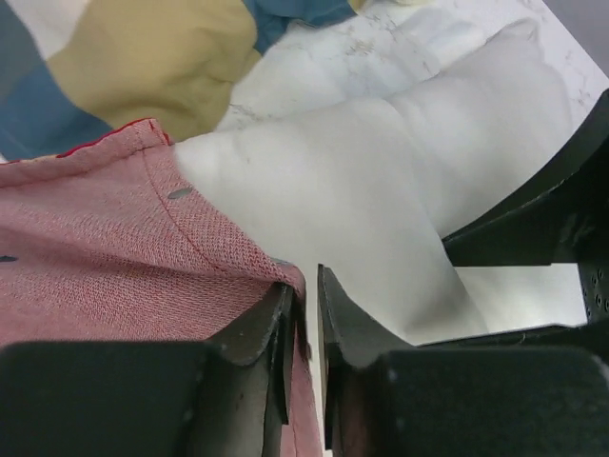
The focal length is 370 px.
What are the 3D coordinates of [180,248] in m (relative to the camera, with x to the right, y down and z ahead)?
(-0.052, 0.008, 0.149)

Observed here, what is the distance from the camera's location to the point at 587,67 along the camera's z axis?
1.620 feet

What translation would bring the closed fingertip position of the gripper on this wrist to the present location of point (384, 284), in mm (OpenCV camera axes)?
(44, 12, 63)

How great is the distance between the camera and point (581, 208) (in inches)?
6.34

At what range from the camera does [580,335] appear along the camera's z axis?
0.404 feet

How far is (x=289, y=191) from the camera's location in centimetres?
21.5

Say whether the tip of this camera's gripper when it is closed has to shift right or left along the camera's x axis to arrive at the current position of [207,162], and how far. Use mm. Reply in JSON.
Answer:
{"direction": "left", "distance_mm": 57}

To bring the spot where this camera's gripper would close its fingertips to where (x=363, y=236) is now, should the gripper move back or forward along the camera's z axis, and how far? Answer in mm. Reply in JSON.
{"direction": "forward", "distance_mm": 67}

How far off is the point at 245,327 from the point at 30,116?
434 millimetres

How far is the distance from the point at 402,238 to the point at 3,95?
1.432 ft

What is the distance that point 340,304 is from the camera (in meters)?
0.107

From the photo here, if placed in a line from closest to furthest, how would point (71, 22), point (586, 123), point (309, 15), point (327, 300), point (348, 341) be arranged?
1. point (348, 341)
2. point (327, 300)
3. point (586, 123)
4. point (71, 22)
5. point (309, 15)

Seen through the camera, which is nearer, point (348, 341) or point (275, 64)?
point (348, 341)

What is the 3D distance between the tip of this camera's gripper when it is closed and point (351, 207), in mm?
80

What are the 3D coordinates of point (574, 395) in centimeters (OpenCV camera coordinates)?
(2.2, 1.4, 3.1)

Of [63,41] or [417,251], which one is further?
[63,41]

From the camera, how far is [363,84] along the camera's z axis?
1.487 ft

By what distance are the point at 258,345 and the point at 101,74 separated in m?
0.383

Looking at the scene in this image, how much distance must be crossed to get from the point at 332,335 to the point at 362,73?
431mm

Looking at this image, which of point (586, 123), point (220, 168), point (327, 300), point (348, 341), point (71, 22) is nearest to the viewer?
point (348, 341)

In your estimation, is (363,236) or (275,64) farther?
(275,64)

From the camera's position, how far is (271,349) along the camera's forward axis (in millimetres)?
76

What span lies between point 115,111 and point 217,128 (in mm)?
105

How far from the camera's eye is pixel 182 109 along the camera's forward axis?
38.7cm

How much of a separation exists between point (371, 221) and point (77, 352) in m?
0.193

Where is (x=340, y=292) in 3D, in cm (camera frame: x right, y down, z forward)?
(1.0, 2.0, 12.0)

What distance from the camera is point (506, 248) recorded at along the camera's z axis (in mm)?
193
